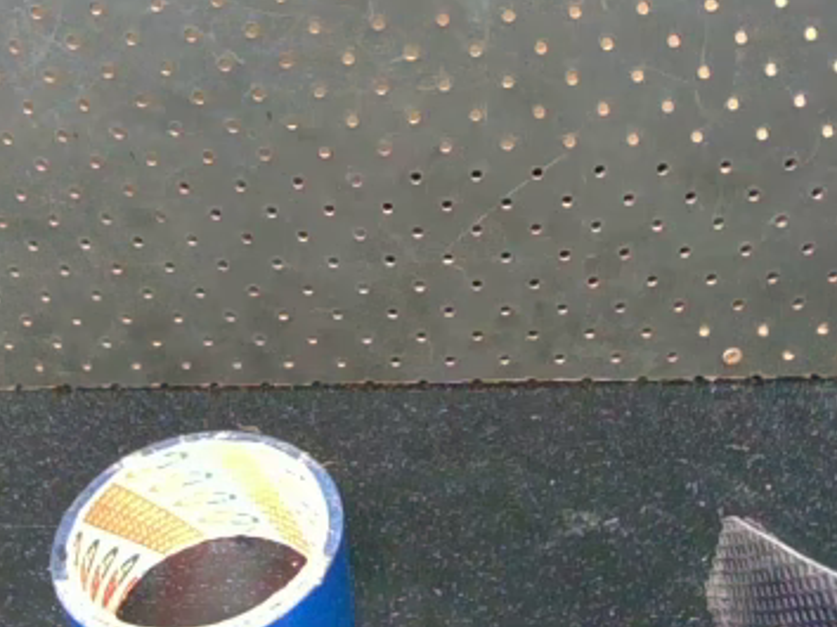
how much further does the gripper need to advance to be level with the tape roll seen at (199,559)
approx. 13.7 centimetres
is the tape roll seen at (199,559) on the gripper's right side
no
